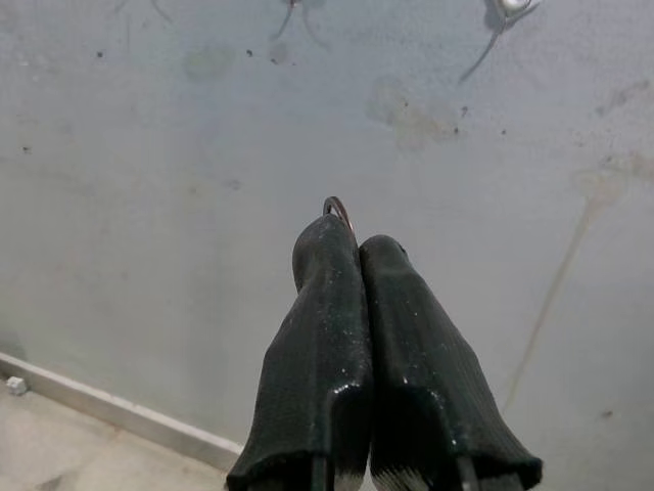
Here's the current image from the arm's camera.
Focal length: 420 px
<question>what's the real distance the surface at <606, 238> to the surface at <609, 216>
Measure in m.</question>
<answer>Close to 0.029 m.</answer>
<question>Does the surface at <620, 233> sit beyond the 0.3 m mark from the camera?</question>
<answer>Yes</answer>
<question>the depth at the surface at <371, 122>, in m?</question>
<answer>That's 0.530 m.</answer>
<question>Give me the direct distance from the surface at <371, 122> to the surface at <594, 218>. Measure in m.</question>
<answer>They're about 0.295 m apart.</answer>
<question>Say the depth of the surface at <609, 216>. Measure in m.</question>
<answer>Estimated at 0.495 m.</answer>
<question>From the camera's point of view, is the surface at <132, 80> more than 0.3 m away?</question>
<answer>Yes</answer>
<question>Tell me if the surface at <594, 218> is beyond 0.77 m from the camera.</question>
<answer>No</answer>
